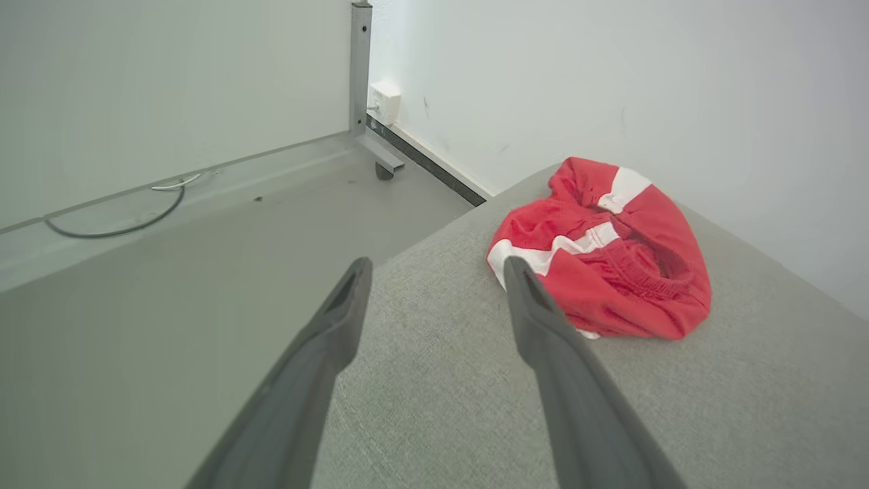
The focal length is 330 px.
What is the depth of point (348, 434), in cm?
20.6
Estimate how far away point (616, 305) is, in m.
0.221
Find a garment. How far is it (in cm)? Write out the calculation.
Location: (601, 238)
Edge pixels: (528, 205), (709, 312)
Span in pixels = √((709 - 528)² + (312 - 205)²) = 210 px
Real span ≈ 17.1 cm
Distance from the camera = focal length × real span / span in pixels = 330 × 17.1 / 210 = 26.9 cm
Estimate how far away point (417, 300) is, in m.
0.262
